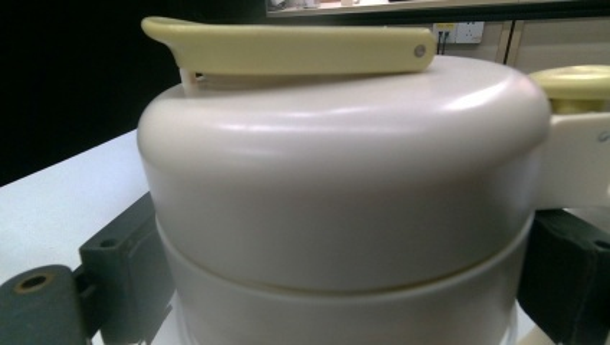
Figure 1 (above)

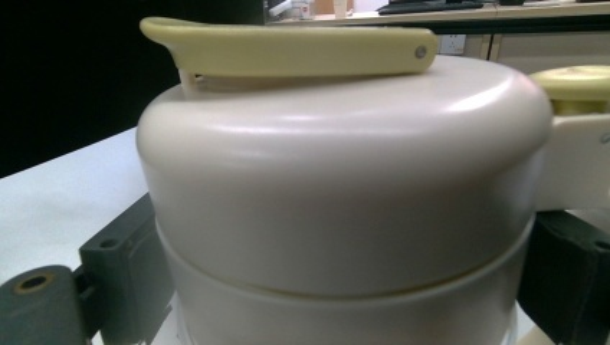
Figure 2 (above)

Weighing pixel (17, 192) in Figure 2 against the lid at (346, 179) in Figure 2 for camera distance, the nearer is the lid at (346, 179) in Figure 2.
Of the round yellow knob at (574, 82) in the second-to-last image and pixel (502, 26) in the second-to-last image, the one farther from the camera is pixel (502, 26) in the second-to-last image.
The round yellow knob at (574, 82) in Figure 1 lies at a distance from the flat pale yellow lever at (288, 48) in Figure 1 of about 56 mm.
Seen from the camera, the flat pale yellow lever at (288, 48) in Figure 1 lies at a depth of 54 mm.
